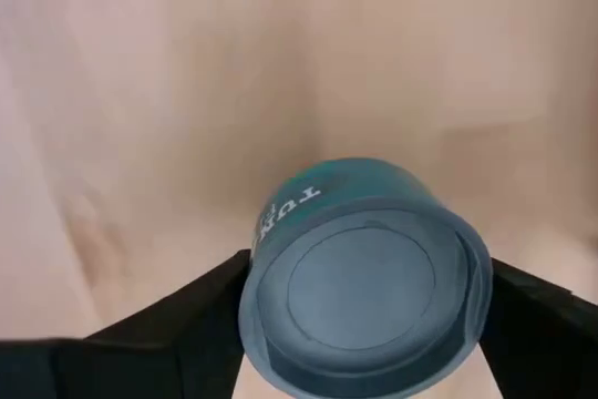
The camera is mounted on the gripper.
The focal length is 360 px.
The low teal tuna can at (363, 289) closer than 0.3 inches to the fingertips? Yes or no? No.
